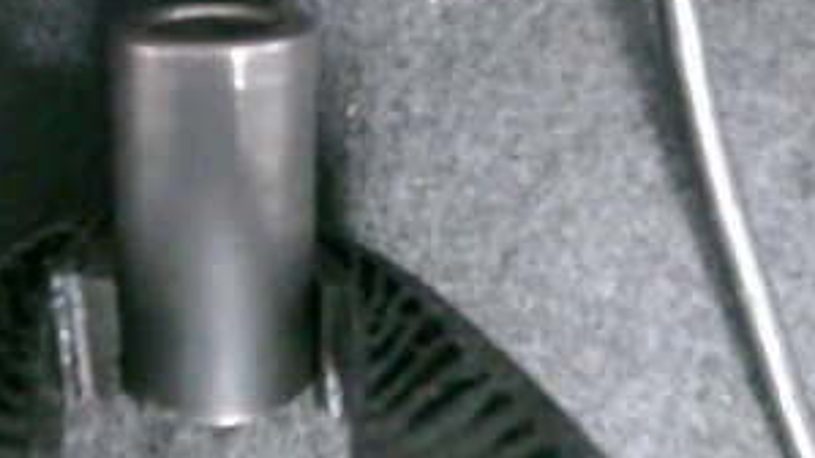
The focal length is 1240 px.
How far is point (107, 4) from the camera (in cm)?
12.3
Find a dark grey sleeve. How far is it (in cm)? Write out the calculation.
Pixel: (216, 200)
Opposite edges: (213, 4), (213, 426)
Span in the image = 426 - 4 = 422 px
Real span ≈ 3.8 cm
Depth = focal length × real span / span in the image = 1240 × 3.8 / 422 = 11.2 cm
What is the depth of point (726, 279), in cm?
12.9
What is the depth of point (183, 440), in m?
0.13
